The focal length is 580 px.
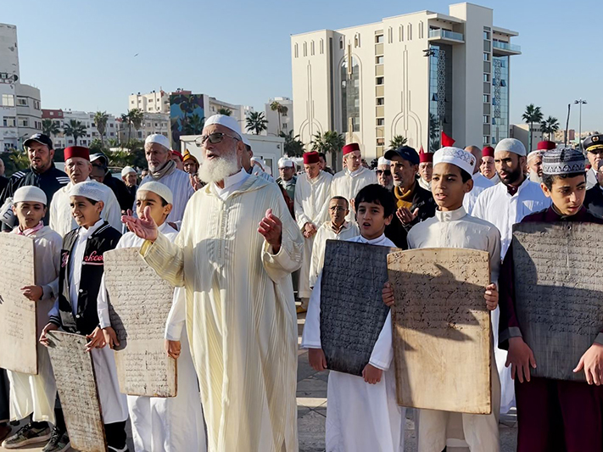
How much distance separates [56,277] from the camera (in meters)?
4.15

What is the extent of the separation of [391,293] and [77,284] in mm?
2113

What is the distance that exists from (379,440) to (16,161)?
54.9 metres

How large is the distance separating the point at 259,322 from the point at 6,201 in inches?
135

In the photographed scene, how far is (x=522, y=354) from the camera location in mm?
2885

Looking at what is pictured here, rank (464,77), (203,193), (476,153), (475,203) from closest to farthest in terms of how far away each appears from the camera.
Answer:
(203,193) → (475,203) → (476,153) → (464,77)

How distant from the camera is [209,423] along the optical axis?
3.25 metres

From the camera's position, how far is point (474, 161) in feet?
11.6

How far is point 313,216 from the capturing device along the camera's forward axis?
842cm

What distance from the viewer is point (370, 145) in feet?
221

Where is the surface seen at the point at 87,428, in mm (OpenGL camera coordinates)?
(-1400, -1328, -3785)

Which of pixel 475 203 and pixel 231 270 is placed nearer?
pixel 231 270

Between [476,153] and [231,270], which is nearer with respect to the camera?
[231,270]

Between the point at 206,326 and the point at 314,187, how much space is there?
531 cm

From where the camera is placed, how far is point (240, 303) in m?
3.20

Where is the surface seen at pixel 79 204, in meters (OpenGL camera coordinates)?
(-1.48, 0.14, -3.86)

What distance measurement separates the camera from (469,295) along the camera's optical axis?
2.95 m

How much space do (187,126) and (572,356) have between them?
257 ft

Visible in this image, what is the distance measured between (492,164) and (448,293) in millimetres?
5275

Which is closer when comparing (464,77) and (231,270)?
(231,270)

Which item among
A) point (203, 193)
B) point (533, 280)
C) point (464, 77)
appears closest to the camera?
point (533, 280)

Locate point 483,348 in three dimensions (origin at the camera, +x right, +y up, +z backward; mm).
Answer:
(928, -622, -2928)

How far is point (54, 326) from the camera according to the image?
12.9 feet
